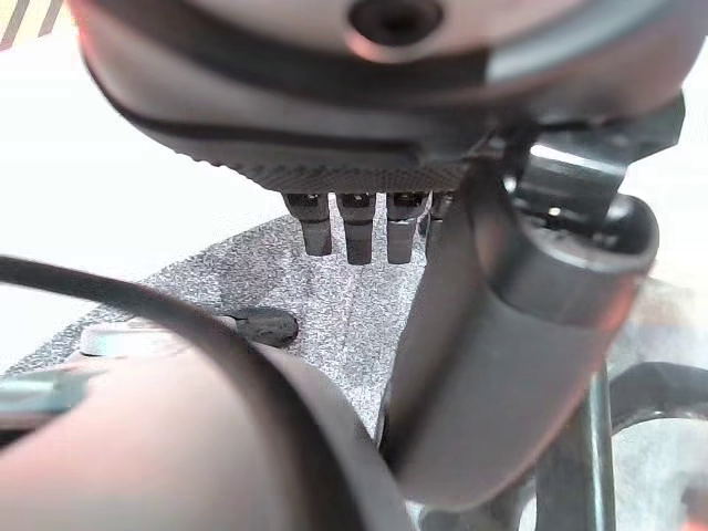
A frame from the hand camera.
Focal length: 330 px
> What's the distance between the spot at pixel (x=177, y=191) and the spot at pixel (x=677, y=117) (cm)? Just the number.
61.5
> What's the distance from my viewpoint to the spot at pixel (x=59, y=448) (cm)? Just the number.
6.8
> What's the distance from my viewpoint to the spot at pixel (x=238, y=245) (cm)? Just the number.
55.9
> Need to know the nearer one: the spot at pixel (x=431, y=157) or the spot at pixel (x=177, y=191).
spot at pixel (x=431, y=157)
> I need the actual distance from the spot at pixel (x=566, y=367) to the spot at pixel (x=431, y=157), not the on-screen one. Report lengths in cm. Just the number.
4.5
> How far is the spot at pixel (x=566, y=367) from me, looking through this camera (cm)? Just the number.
6.0
